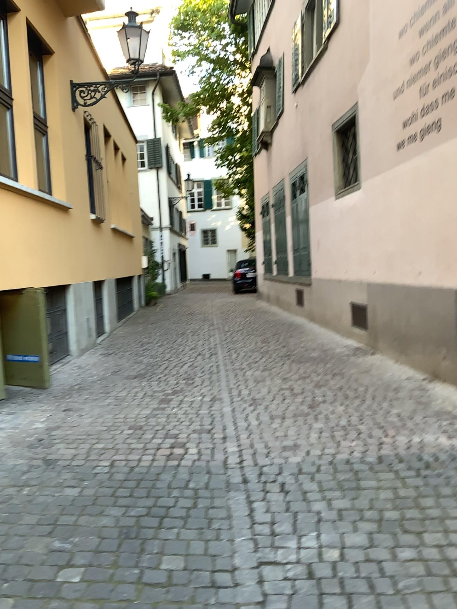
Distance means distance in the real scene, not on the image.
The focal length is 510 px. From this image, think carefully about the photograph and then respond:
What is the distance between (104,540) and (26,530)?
40cm

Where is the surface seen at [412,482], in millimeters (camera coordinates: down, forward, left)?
(1040, 2865, -1035)

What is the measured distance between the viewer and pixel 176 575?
2.15 metres

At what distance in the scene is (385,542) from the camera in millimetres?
2320

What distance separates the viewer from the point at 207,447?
358 centimetres

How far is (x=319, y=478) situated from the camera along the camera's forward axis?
120 inches

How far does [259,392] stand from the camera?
481 centimetres

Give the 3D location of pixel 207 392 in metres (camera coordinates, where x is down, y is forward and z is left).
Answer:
(0.91, 4.91, 0.20)

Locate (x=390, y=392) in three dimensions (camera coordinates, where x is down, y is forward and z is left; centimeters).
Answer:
(84, 453, -145)

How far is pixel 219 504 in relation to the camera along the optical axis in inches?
109

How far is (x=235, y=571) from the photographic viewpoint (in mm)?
2176

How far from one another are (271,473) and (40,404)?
2.41 m

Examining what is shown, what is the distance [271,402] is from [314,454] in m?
1.15

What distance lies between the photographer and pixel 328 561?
2201 millimetres

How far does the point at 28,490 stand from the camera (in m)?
2.90

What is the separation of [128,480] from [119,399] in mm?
1744

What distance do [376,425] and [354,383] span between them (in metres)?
1.10
